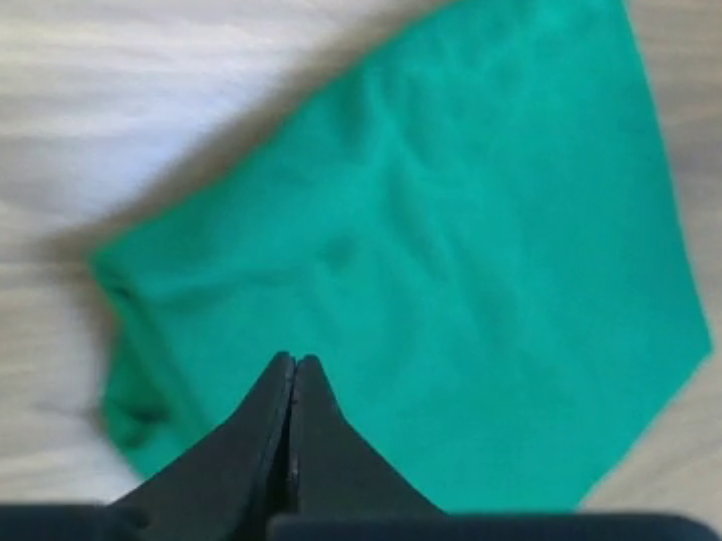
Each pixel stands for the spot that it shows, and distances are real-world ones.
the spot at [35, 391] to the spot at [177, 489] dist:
0.17 meters
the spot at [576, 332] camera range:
0.34 meters
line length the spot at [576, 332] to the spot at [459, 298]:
0.07 meters
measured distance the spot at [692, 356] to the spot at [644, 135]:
0.11 meters
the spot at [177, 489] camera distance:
0.08 meters
